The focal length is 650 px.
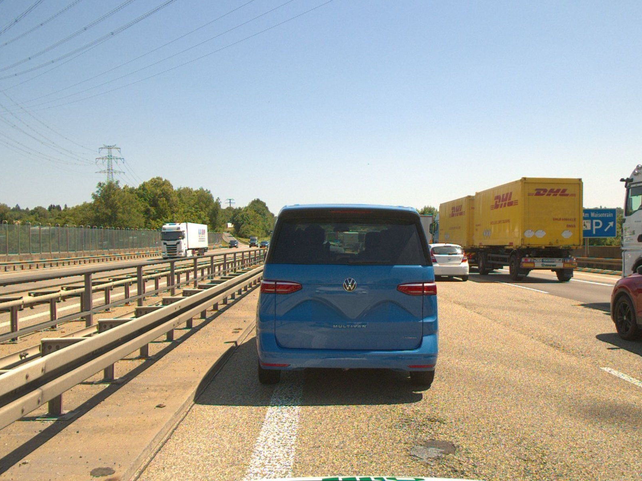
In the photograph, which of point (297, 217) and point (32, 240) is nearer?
point (297, 217)

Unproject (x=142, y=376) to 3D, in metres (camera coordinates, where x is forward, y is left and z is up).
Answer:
(6.89, 1.88, -1.37)

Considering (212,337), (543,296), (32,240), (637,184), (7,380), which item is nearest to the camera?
(7,380)

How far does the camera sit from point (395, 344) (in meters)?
6.21

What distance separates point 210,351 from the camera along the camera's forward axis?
8.56 meters

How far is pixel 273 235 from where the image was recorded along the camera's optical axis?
630cm

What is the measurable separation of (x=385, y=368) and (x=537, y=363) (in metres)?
3.07

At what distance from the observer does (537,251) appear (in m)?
27.6

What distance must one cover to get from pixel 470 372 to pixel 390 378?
1.32 meters

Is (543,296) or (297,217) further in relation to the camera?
(543,296)

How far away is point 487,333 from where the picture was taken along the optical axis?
10909mm

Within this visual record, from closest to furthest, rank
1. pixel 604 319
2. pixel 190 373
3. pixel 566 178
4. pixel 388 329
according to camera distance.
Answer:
1. pixel 388 329
2. pixel 190 373
3. pixel 604 319
4. pixel 566 178

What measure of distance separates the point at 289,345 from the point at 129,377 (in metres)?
1.85

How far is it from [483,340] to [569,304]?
7216mm

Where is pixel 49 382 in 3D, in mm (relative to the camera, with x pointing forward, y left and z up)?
(4289, 1774, -884)

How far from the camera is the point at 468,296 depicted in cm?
1847

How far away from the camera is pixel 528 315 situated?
537 inches

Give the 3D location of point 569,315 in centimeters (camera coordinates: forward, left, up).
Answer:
(1367, -529, -153)

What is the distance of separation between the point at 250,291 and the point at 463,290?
7.00 meters

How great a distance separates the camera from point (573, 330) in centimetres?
1133

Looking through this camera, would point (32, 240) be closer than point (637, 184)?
No

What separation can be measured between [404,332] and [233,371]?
236cm

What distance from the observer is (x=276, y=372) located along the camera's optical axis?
6159 millimetres
